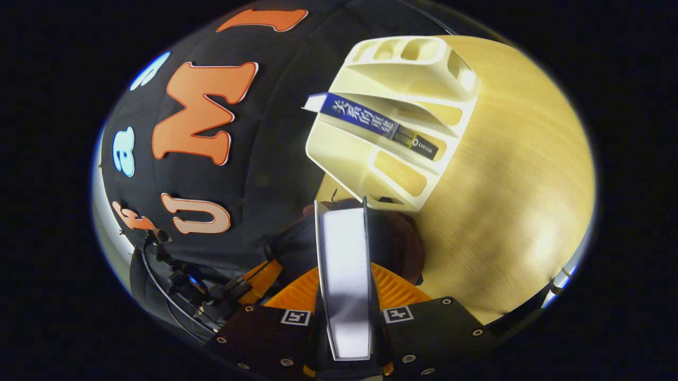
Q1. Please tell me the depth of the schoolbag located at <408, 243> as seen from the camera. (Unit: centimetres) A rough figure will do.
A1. 27cm

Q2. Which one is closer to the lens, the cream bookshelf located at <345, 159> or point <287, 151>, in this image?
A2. The cream bookshelf located at <345, 159>

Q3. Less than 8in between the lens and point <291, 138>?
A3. No

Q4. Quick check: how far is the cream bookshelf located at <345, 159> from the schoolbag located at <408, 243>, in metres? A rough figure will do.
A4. 0.26m

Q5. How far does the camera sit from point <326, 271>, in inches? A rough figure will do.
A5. 4in

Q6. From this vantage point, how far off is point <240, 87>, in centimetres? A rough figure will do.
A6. 31cm

